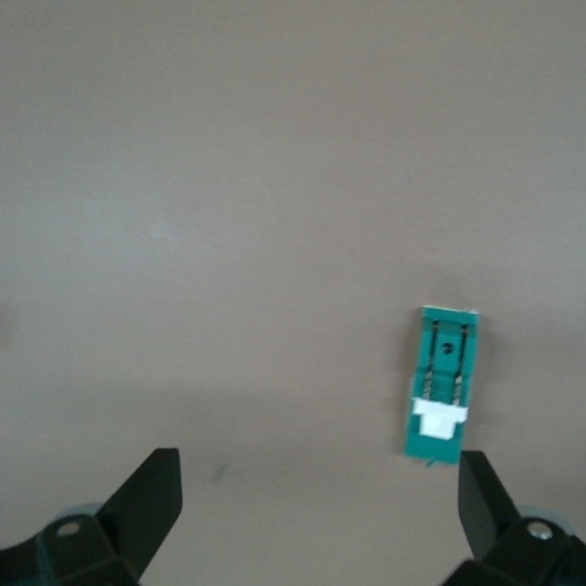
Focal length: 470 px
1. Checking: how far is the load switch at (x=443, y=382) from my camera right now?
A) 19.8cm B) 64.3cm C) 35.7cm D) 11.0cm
C
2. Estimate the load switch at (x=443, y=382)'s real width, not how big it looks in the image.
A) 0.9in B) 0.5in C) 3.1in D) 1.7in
D
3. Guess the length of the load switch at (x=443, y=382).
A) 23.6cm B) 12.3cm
B
